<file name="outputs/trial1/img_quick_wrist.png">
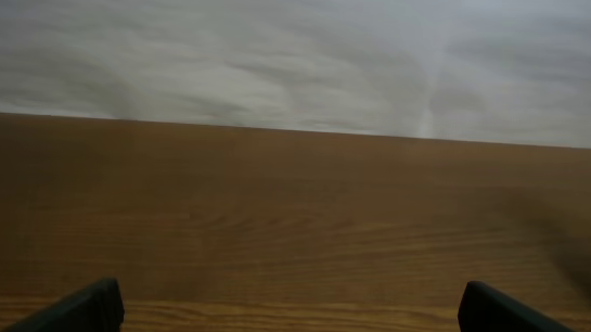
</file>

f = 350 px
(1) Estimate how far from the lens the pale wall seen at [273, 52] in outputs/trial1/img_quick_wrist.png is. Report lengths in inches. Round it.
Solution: 23 in.
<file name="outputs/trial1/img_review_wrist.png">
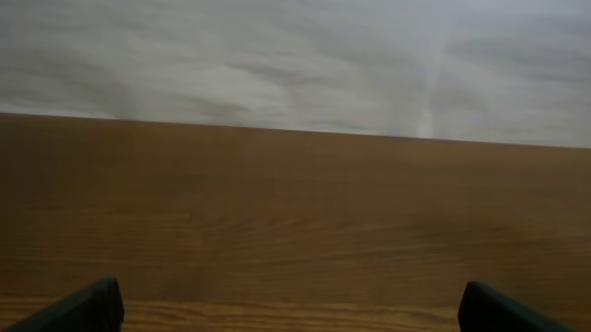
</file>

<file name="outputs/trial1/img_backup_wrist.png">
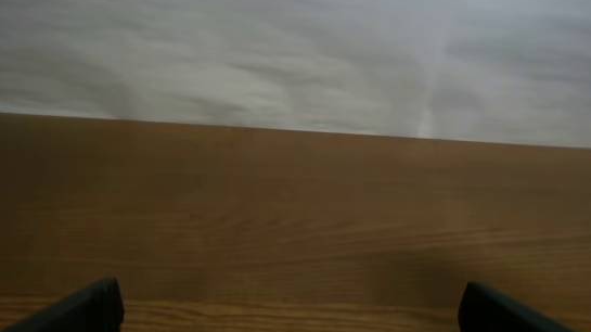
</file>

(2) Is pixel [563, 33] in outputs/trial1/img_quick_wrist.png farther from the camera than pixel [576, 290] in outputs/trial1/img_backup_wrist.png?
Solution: Yes.
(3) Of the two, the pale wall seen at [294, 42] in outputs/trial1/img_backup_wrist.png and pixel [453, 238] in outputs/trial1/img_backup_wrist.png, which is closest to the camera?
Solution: Pixel [453, 238] in outputs/trial1/img_backup_wrist.png.
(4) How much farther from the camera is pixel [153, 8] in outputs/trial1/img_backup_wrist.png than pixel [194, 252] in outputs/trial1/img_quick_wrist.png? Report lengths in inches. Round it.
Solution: 8 in.
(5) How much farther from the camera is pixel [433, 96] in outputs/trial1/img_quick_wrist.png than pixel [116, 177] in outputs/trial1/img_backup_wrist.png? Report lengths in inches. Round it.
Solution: 6 in.
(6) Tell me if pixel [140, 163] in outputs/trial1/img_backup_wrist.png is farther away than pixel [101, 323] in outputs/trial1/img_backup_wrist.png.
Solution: Yes.
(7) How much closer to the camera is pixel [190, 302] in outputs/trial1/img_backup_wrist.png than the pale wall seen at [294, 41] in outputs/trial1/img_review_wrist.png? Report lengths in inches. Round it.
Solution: 11 in.
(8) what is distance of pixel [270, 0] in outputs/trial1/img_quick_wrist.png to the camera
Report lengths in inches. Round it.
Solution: 22 in.
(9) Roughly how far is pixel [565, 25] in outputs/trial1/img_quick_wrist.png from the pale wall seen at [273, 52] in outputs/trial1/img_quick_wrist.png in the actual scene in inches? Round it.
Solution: 19 in.
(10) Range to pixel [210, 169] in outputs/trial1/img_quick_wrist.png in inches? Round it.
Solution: 20 in.
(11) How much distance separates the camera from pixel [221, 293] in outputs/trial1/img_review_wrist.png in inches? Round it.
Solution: 12 in.
